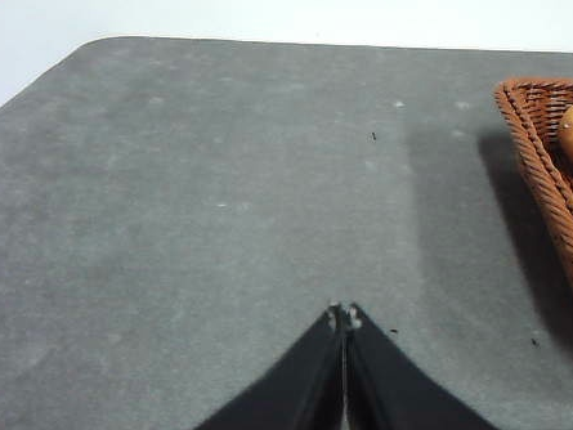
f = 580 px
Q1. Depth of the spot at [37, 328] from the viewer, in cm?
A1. 31.0

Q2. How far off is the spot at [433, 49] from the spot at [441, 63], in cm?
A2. 5.8

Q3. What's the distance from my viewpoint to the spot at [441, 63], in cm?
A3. 67.5

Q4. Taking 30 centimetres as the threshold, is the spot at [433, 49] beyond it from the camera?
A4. Yes

